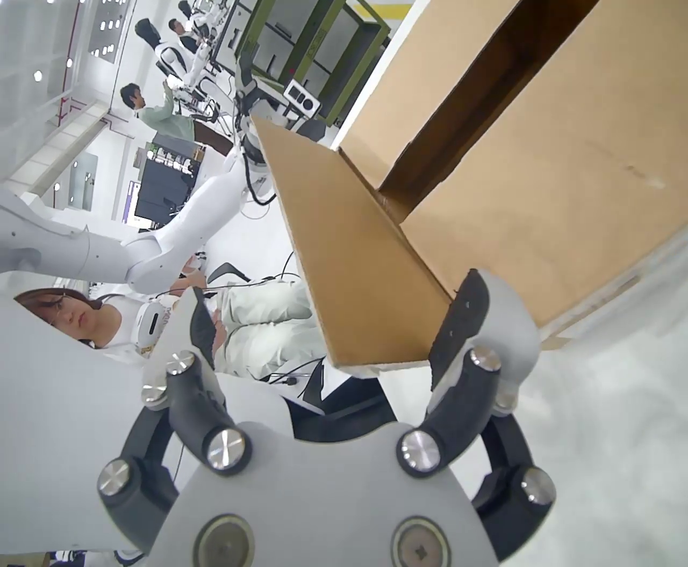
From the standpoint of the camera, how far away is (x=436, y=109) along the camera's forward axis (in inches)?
8.83

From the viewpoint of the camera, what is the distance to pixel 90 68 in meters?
4.558

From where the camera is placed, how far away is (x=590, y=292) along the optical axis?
0.399 feet

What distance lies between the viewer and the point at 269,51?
1508mm

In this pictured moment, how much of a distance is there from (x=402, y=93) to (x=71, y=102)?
7.874 m

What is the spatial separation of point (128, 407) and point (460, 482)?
40.5 cm

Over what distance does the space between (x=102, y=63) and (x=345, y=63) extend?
625.2cm

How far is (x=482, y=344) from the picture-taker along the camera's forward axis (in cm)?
7.3

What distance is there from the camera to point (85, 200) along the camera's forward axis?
505.7cm

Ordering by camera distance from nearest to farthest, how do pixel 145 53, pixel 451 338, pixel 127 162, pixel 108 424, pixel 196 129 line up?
pixel 451 338 < pixel 108 424 < pixel 196 129 < pixel 145 53 < pixel 127 162

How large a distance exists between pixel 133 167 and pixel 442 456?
7195 millimetres

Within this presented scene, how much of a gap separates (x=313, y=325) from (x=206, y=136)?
297.9 cm

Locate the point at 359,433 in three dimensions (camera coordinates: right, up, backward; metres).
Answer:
(0.066, -0.429, -0.664)

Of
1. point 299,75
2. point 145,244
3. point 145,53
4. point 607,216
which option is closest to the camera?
point 607,216

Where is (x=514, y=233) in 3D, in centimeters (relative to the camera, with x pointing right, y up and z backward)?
(11.2, 2.4, -15.4)

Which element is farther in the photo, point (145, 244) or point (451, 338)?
point (145, 244)

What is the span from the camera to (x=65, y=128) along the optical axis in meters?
4.641

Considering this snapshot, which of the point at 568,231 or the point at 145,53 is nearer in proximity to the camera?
the point at 568,231

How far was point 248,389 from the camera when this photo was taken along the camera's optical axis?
1.426ft

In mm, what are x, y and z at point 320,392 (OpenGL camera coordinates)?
(-50, -405, -852)

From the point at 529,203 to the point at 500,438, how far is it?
0.141 meters

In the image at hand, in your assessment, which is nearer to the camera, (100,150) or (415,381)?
(415,381)

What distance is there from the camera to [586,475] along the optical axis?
203 mm
